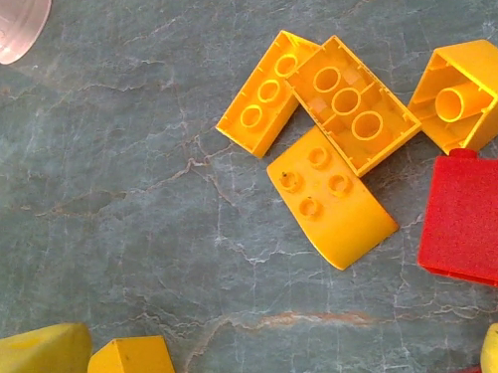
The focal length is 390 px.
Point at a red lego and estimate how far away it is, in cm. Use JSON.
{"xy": [477, 234], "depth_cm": 12.2}
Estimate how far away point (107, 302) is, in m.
0.23
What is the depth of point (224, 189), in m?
0.21
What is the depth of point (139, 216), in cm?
24.0
